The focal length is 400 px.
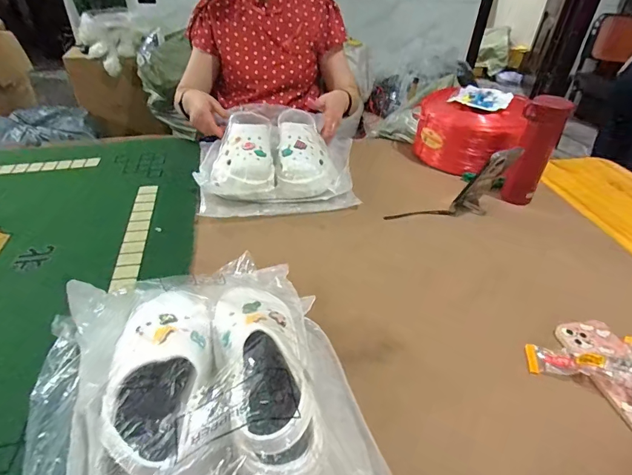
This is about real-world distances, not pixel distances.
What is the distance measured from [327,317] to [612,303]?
43.0 centimetres

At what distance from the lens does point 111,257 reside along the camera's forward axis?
0.693 m

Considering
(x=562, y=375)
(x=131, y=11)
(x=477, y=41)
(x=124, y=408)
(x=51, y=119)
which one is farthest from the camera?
(x=477, y=41)

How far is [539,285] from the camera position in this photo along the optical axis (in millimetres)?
647

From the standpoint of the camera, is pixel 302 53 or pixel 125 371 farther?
pixel 302 53

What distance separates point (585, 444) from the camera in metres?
0.462

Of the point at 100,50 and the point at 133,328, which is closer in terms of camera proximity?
the point at 133,328

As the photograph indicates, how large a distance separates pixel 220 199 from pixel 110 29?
1.571 metres

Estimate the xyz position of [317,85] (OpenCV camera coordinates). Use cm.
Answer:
(0.4, -44.8, 117.1)

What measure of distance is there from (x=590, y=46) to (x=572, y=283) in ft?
7.537

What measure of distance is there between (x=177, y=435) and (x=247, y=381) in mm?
74

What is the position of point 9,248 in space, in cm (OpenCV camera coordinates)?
(-49.6, 1.8, 64.3)

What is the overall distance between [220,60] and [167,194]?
0.510 meters

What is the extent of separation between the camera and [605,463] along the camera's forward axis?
1.465 feet

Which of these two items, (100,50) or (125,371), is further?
(100,50)

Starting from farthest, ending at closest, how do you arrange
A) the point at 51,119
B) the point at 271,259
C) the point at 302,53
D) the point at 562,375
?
the point at 51,119 → the point at 302,53 → the point at 271,259 → the point at 562,375

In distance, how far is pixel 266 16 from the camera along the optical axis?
1.052m

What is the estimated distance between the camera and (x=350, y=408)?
0.474 m

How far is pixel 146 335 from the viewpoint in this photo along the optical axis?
0.456m

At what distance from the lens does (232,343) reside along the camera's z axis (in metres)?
0.431

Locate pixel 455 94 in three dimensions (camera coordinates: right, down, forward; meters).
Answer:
(0.331, -0.338, 0.940)

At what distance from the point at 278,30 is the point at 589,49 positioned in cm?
211.8

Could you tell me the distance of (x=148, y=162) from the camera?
0.887 meters
